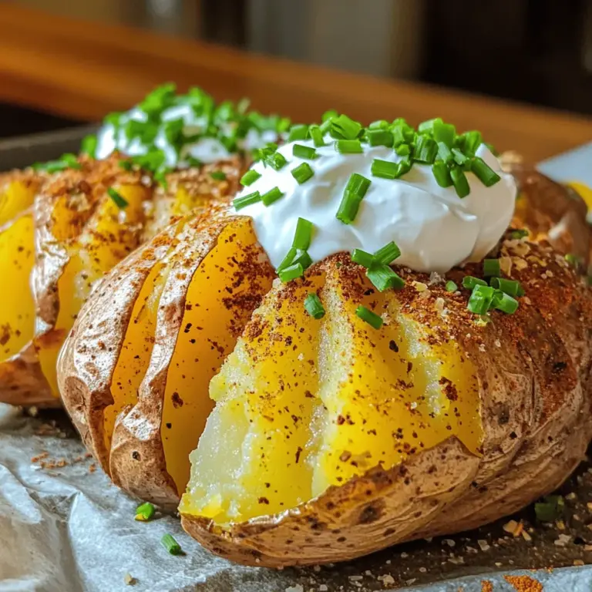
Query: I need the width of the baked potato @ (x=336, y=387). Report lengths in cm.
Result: 6.2cm.
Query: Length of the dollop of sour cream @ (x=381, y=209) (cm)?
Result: 5.9cm.
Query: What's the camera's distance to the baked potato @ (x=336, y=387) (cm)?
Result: 25.5cm.
